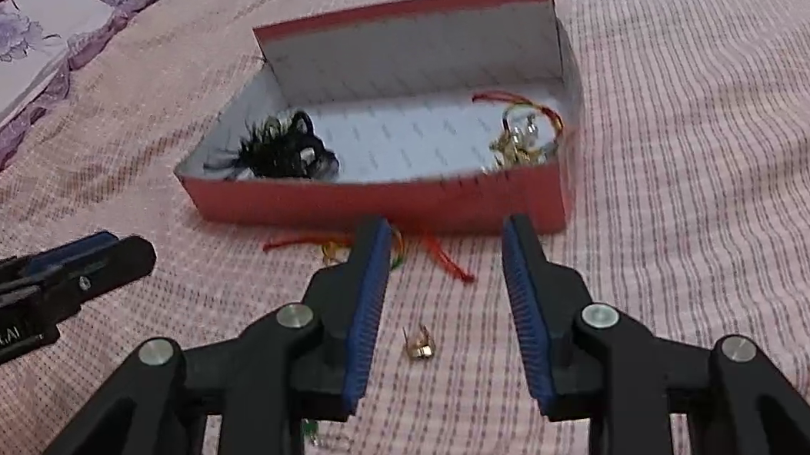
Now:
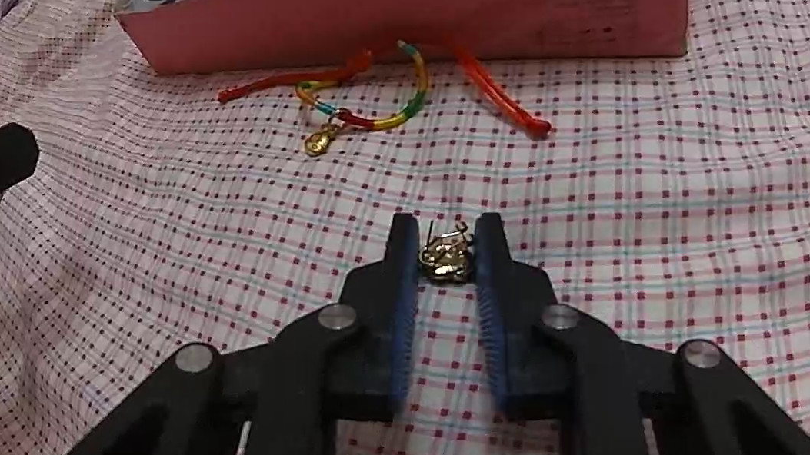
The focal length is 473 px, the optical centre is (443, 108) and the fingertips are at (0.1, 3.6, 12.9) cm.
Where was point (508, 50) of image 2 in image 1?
[453, 228]
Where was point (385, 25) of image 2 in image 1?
[377, 211]
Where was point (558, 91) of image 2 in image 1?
[481, 255]
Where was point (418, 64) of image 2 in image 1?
[398, 238]
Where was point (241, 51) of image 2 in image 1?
[277, 216]
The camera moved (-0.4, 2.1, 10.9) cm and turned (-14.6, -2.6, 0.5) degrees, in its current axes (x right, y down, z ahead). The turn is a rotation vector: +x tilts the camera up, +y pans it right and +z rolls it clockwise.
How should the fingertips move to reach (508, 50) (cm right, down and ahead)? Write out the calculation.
Same point in image 1: (453, 228)
Lens distortion: too large to triangulate
Estimated depth ≈ 16.1 cm
Right of the camera = (x − centre x) × depth ÷ focal length = (508 − 443) × 16.1 ÷ 473 = 2.2 cm
Down from the camera = (y − centre y) × depth ÷ focal length = (50 − 108) × 16.1 ÷ 473 = -2.0 cm
Offset = (right, down, depth) − fingertips = (2.2, -2.0, 16.1) − (0.1, 3.6, 12.9) = (2.1, -5.6, 3.2) cm
Between the fingers? no
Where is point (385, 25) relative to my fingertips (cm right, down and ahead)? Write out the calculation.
Same point in image 1: (377, 211)
Lens distortion: too large to triangulate
Estimated depth ≈ 16.4 cm
Right of the camera = (x − centre x) × depth ÷ focal length = (385 − 443) × 16.4 ÷ 473 = -2.0 cm
Down from the camera = (y − centre y) × depth ÷ focal length = (25 − 108) × 16.4 ÷ 473 = -2.9 cm
Offset = (right, down, depth) − fingertips = (-2.0, -2.9, 16.4) − (0.1, 3.6, 12.9) = (-2.1, -6.5, 3.5) cm
Between the fingers? no
